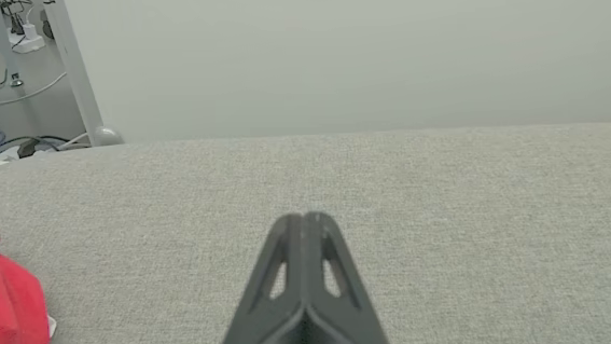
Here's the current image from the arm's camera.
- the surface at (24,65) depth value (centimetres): 169
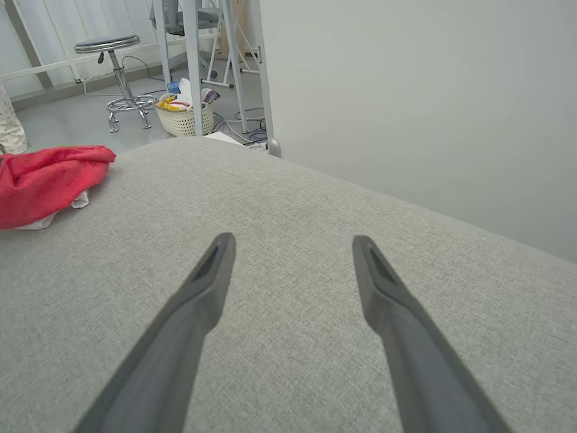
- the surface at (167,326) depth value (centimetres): 7
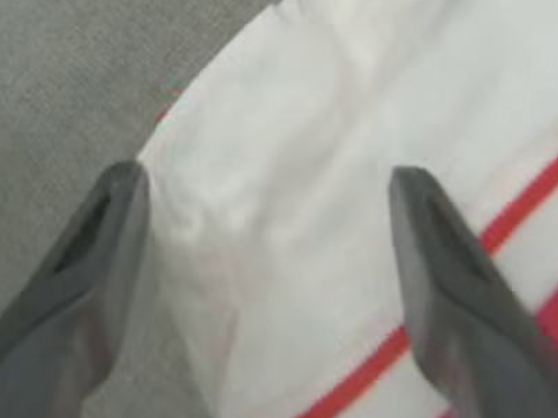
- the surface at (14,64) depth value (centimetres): 22
